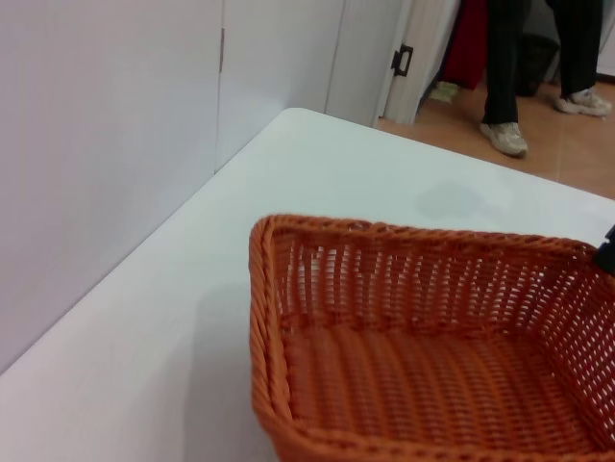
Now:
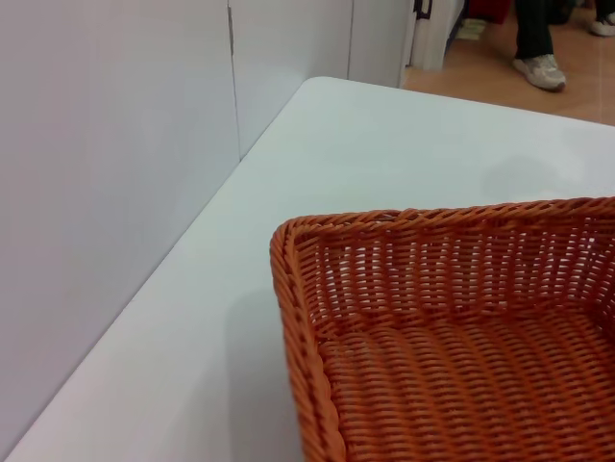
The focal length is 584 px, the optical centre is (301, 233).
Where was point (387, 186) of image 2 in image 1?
[358, 208]
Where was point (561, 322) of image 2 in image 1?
[505, 346]
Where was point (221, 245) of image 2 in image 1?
[198, 242]
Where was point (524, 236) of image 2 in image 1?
[480, 262]
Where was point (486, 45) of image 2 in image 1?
[456, 108]
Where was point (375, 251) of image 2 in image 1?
[345, 256]
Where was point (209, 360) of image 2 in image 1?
[178, 342]
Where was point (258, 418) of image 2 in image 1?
[220, 398]
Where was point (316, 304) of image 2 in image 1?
[285, 297]
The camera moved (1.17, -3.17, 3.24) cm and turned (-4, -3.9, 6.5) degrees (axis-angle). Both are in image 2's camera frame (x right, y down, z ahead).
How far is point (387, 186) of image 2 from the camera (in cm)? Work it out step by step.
Same point in image 1: (358, 208)
Lens distortion: small
Without the rotation = (358, 208) rotated by (4, 3.9, -6.5) degrees = (393, 158)
Shift in y = 158 - 186 = -28 px
Pixels from centre = 158 - 233 = -75 px
Depth = (focal length · move down - pixels from centre · move ahead) / shift = (584 · (-3.17) - (-75) · 3.24) / (-28) = (-1851.28 - (-243)) / (-28) = -1608.28 / (-28) = 57.4 cm
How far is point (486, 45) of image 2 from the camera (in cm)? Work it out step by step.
Same point in image 1: (456, 108)
Lens distortion: small
Without the rotation = (456, 108) rotated by (4, 3.9, -6.5) degrees = (484, 42)
Shift in y = 42 - 45 = -3 px, too small to triangulate
Depth by eye ≈ 250.6 cm
